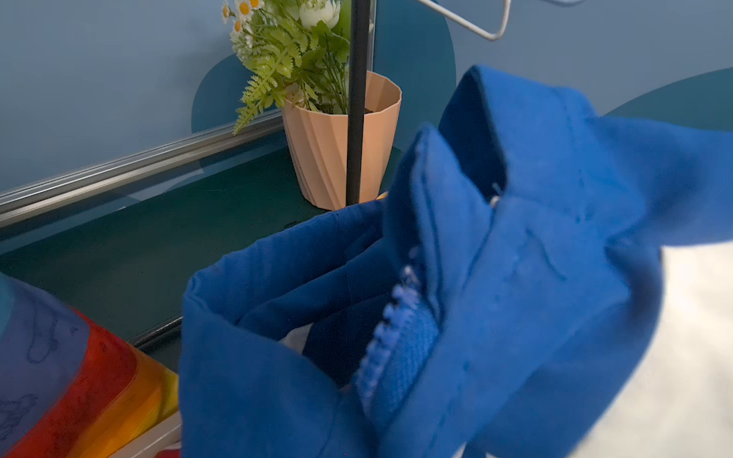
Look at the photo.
How far is point column 547, row 91 away from the blue jacket seen at column 538, row 223 (cm)? Return JSON. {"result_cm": 3.1}
the camera and the blue jacket seen at column 538, row 223 less than 3 cm apart? Return JSON. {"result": false}
Could you estimate how far point column 298, row 135 is from the camera (cm)? Return JSON. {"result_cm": 51.1}
Could you check which is nearer to the camera, point column 96, row 305 or point column 109, row 98? Return JSON. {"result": "point column 96, row 305"}
Say the depth of point column 78, row 317. Give it in cm. Return JSON. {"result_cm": 18.5}
Let me know whether point column 89, row 452 is farther from the camera than 10 cm. Return JSON. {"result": true}
Compute the depth of point column 543, row 221 in camera coordinates. Give it in cm. Return JSON. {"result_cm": 6.2}
